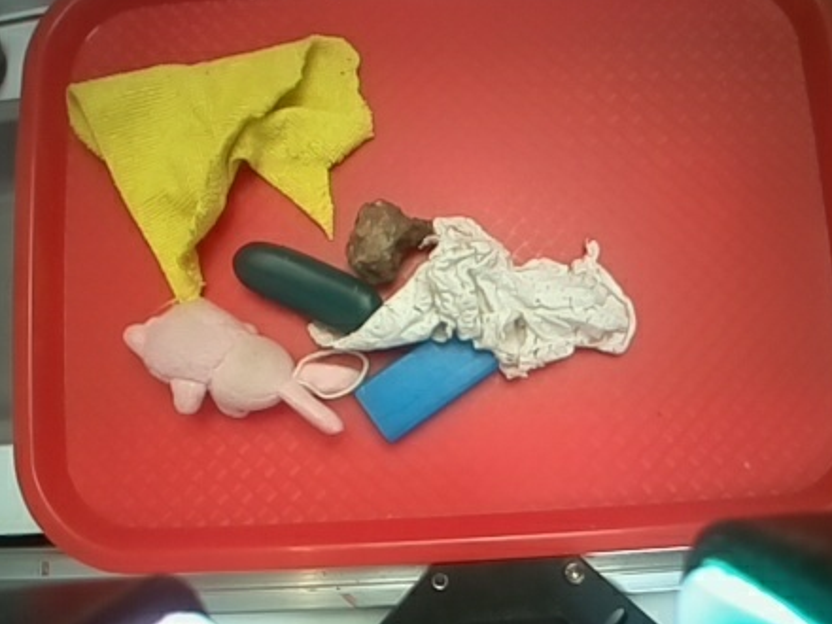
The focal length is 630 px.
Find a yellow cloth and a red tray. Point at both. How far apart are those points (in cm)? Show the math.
Yellow cloth: at (218, 140), depth: about 27.8 cm
Red tray: at (719, 212), depth: about 29.4 cm
Difference in the image plane: about 23.5 cm
Depth difference = 29.4 - 27.8 = 1.6 cm
Total distance = sqrt(difference in the image plane^2 + depth difference^2) = sqrt(23.5^2 + 1.6^2) = 23.6 cm
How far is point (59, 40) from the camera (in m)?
0.288
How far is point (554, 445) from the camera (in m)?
0.283
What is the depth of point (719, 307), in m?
0.290
